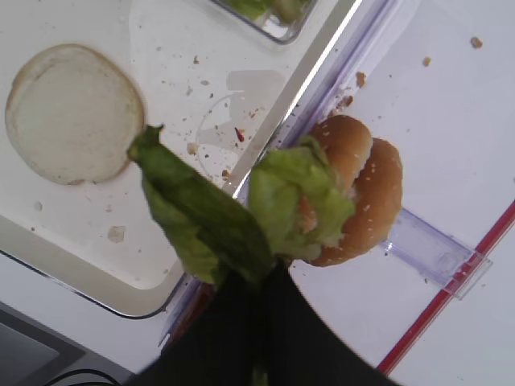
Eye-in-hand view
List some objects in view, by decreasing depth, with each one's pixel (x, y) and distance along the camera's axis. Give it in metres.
clear plastic holder: [455, 267], 0.306 m
white tray: [199, 71], 0.272 m
clear plastic container: [269, 24], 0.262 m

